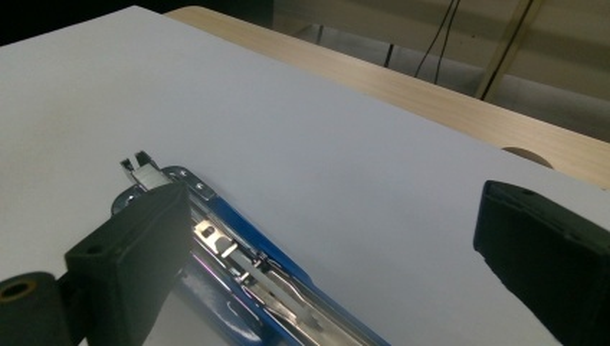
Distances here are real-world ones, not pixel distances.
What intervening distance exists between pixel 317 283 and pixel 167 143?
6.58 inches

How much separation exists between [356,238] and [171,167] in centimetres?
13.1

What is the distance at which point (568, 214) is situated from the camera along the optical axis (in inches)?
2.83

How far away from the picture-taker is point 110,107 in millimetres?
289

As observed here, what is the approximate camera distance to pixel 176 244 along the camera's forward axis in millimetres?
78

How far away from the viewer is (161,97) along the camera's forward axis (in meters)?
0.301

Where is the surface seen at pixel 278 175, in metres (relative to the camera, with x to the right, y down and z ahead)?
(-0.019, 0.002, 0.233)

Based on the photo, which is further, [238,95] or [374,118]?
[238,95]

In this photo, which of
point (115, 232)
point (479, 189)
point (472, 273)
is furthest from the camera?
point (479, 189)

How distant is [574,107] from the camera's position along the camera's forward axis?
44.37 inches

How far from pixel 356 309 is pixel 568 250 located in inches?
4.69

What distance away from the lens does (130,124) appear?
0.271 meters

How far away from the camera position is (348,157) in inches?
9.72

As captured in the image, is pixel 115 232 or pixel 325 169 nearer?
pixel 115 232

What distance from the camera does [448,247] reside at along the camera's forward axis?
0.192 m

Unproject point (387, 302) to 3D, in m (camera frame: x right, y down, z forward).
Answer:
(0.045, 0.070, 0.169)
